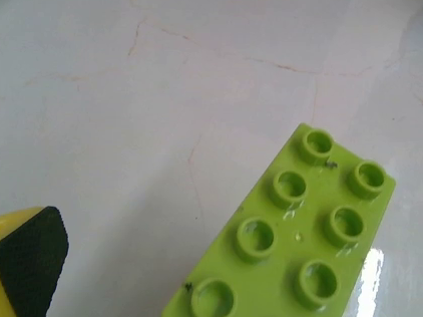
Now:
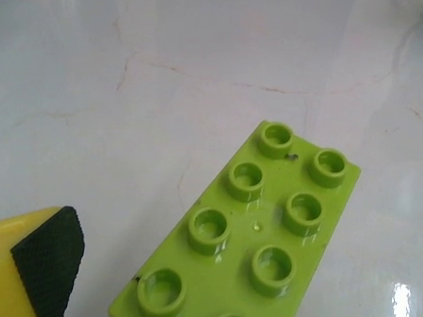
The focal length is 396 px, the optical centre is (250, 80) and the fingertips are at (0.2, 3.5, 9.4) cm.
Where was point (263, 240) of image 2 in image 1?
[305, 251]
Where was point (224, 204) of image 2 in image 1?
[269, 213]
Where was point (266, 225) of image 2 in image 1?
[306, 235]
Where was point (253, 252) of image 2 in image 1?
[298, 265]
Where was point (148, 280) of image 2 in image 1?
[201, 291]
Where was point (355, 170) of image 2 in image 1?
[391, 183]
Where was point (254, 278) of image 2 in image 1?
[299, 291]
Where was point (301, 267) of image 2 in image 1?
[341, 280]
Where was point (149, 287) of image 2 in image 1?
[201, 297]
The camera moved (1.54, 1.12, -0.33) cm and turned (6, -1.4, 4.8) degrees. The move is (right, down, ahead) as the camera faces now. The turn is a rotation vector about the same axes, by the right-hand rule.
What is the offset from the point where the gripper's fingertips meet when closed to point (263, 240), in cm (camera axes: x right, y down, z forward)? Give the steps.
In image 1: (305, 251)
Lens distortion: small
Without the rotation = (305, 251) rotated by (-6, 1.4, -4.8) degrees = (335, 297)
Disparity in x = 335 − 263 = 72 px
Pixels from centre = 335 − 250 = 85 px
Depth = (focal length × move right − pixels from centre × move ahead) ÷ disparity = (396 × 1.54 − 85 × (-0.33)) ÷ 72 = (609.84 − (-28.05)) ÷ 72 = 637.89 ÷ 72 = 8.9 cm
Right of the camera = (x − centre x) × depth ÷ focal length = (263 − 250) × 8.9 ÷ 396 = 0.3 cm
Down from the camera = (y − centre y) × depth ÷ focal length = (240 − 80) × 8.9 ÷ 396 = 3.6 cm
From the fingertips = (right, down, depth) − fingertips = (0.3, 3.6, 8.9) − (0.2, 3.5, 9.4) = (0.1, 0.1, -0.5) cm
Between the fingers? yes
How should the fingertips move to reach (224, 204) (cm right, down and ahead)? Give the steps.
In image 1: (269, 213)
Lens distortion: small
Without the rotation = (269, 213) rotated by (-6, 1.4, -4.8) degrees = (293, 259)
Disparity in x = 293 − 224 = 69 px
Pixels from centre = 293 − 250 = 43 px
Depth = (focal length × move right − pixels from centre × move ahead) ÷ disparity = (396 × 1.54 − 43 × (-0.33)) ÷ 69 = (609.84 − (-14.19)) ÷ 69 = 624.03 ÷ 69 = 9.0 cm
Right of the camera = (x − centre x) × depth ÷ focal length = (224 − 250) × 9.0 ÷ 396 = -0.6 cm
Down from the camera = (y − centre y) × depth ÷ focal length = (204 − 80) × 9.0 ÷ 396 = 2.8 cm
From the fingertips = (right, down, depth) − fingertips = (-0.6, 2.8, 9.0) − (0.2, 3.5, 9.4) = (-0.8, -0.7, -0.4) cm
Between the fingers? yes
